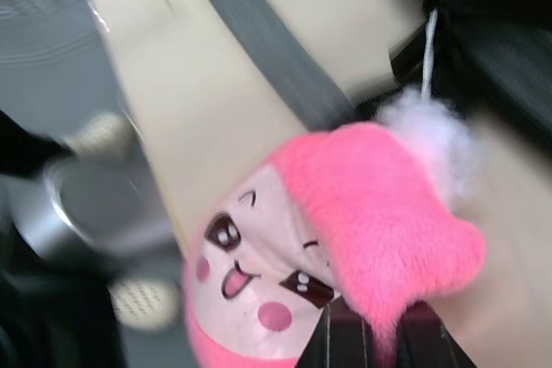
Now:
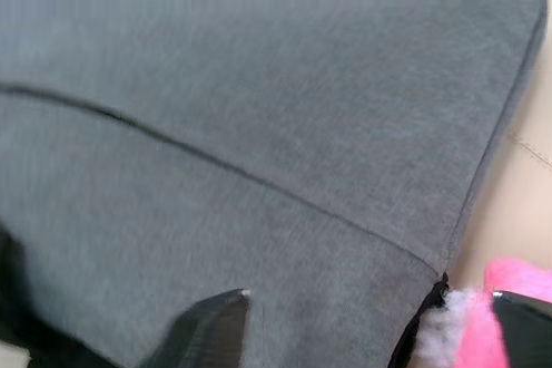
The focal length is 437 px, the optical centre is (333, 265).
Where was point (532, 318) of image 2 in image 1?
on the gripper
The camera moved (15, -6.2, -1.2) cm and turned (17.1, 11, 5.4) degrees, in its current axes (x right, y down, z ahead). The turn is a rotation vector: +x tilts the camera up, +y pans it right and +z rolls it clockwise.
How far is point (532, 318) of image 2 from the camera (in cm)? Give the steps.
Match in image 1: it moves with the camera, so can't triangulate
Depth by eye ≈ 8.6 cm
